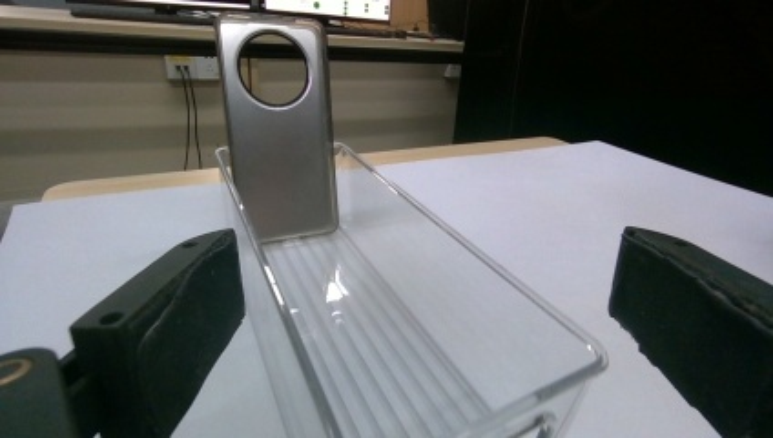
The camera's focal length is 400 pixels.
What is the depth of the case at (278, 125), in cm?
29.4
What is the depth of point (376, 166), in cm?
49.0
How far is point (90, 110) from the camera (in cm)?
118.2
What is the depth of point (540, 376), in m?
0.167
